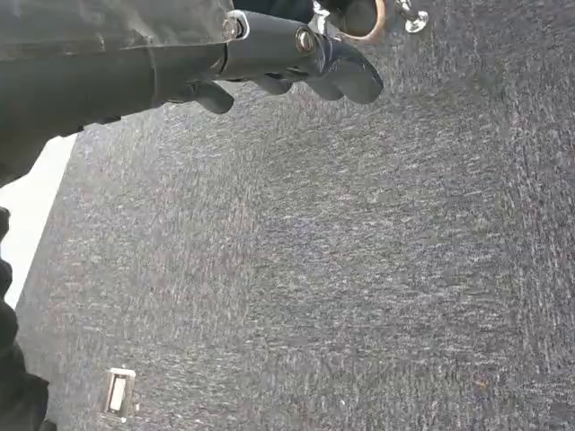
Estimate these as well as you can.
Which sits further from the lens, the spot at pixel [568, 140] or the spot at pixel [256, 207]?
spot at pixel [256, 207]

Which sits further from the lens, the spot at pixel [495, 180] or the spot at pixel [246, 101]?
spot at pixel [246, 101]

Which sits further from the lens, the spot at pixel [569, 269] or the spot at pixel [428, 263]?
spot at pixel [428, 263]

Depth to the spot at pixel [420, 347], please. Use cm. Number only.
50.1

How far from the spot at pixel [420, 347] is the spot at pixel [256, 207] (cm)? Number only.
40.4

